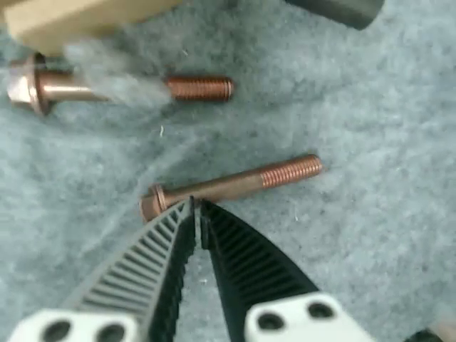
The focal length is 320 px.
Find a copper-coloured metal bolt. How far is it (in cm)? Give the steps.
Location: (232, 184)
Endpoints: (140, 206), (320, 159)
Apparent size = sqrt((320 - 140)^2 + (206 - 159)^2) = 186 px
Real size ≈ 7.4 cm
Distance from the camera = focal length * real size / apparent size = 320 * 7.4 / 186 = 12.7 cm
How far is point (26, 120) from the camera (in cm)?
11.9
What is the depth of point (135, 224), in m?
0.129
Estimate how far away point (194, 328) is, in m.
0.138
